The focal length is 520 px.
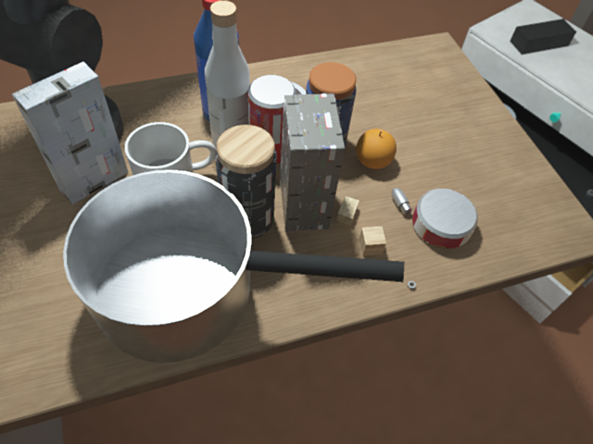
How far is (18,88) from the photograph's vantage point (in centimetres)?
203.2

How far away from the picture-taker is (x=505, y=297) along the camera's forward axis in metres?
1.63

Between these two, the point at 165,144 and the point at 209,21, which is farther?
the point at 165,144

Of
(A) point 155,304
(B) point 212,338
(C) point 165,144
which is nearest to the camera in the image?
(B) point 212,338

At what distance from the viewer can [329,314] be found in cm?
66.0

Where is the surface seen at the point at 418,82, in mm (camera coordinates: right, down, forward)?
(215, -246, 926)

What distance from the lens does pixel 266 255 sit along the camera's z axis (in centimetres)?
56.6

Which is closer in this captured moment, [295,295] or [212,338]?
[212,338]

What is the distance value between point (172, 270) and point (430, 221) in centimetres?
34.8

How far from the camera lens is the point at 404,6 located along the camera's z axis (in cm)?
249.8

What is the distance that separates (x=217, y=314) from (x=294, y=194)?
0.610ft

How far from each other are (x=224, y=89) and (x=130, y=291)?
11.40 inches

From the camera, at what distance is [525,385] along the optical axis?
147.0cm

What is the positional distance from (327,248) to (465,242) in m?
0.19

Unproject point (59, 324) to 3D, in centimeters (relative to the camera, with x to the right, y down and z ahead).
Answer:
(-28.6, 12.4, 63.2)

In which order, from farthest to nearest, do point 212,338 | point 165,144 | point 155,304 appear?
point 165,144 → point 155,304 → point 212,338

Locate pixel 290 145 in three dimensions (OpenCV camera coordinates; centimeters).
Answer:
(-0.7, -8.7, 59.6)

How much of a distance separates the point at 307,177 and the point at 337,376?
95.6cm

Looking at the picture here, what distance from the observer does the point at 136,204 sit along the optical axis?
0.66 m

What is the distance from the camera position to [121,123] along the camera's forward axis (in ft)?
2.65

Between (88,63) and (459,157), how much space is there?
1.830 feet

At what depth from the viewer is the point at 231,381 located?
1429 mm
